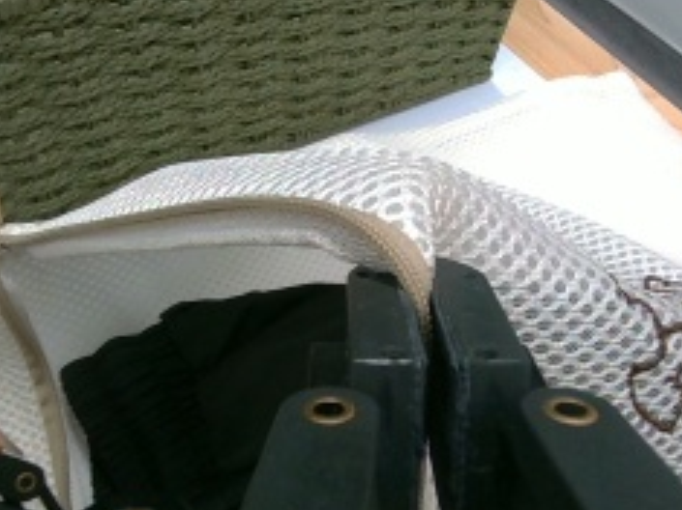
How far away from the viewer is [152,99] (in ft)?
0.879

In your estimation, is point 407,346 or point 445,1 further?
point 445,1

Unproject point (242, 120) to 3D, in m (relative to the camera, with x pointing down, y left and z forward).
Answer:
(-0.064, 0.047, 0.303)

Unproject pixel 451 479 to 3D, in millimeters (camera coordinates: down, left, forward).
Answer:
(28, -14, 78)

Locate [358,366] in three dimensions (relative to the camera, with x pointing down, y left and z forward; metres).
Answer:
(0.014, -0.002, 0.078)

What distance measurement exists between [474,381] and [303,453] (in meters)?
0.024

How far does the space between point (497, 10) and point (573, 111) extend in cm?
7.4

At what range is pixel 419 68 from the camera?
0.344 meters

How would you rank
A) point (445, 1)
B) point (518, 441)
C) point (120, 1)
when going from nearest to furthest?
point (518, 441)
point (120, 1)
point (445, 1)

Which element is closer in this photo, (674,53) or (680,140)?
(680,140)

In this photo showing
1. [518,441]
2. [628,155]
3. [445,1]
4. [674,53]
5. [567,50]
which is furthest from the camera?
[674,53]

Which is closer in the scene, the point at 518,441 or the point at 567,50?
the point at 518,441

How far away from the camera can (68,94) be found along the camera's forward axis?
9.64 inches

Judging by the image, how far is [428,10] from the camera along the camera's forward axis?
31.7 cm

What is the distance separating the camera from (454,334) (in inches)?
3.25

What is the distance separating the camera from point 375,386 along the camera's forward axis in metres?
0.078

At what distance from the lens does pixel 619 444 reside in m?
0.063

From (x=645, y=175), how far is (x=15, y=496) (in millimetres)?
324

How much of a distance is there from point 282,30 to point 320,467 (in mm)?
248

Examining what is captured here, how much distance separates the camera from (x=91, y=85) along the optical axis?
24.7cm

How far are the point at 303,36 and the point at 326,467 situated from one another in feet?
0.840

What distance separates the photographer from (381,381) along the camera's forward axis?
0.255 feet

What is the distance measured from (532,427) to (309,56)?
25.7cm
